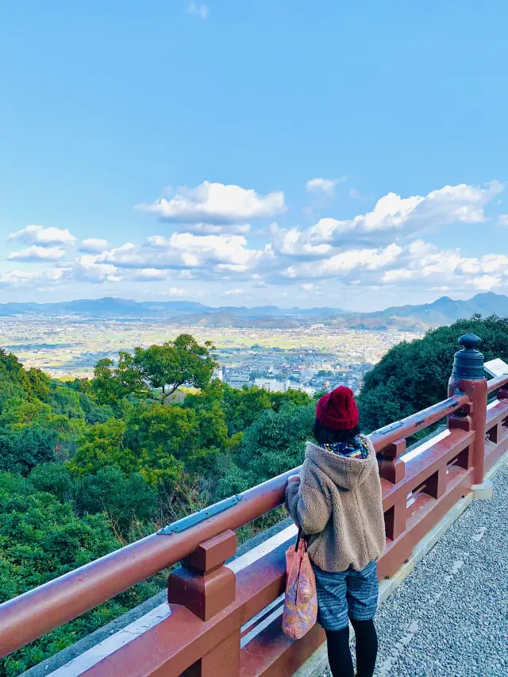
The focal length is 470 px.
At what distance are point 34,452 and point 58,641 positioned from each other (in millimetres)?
17370

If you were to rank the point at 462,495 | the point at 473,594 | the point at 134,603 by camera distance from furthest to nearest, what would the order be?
the point at 134,603, the point at 462,495, the point at 473,594

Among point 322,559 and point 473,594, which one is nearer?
point 322,559

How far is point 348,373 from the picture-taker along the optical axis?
3180 cm

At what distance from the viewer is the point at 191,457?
1739 cm

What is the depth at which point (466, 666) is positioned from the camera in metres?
2.24

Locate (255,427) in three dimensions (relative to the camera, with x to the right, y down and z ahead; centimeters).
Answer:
(4, 265, 1385)

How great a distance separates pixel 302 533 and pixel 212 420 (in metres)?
16.6

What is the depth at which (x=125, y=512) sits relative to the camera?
46.1 ft

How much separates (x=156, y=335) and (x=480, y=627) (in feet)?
247

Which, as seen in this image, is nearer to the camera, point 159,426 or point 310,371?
point 159,426

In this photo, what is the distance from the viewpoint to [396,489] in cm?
269

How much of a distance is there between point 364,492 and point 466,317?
15396mm

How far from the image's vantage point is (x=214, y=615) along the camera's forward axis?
5.11ft

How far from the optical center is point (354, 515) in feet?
5.89

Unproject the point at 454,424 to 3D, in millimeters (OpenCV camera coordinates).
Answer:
(1722, 737, 3998)

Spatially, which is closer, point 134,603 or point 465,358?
point 465,358

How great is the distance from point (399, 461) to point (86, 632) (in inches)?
214

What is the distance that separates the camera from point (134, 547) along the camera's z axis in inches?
54.9

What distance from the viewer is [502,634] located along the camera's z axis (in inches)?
97.1

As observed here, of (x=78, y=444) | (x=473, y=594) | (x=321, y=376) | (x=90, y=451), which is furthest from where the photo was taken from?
(x=321, y=376)

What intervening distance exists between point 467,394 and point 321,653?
2539mm

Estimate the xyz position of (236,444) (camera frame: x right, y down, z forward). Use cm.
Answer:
(-69, 409, 1803)
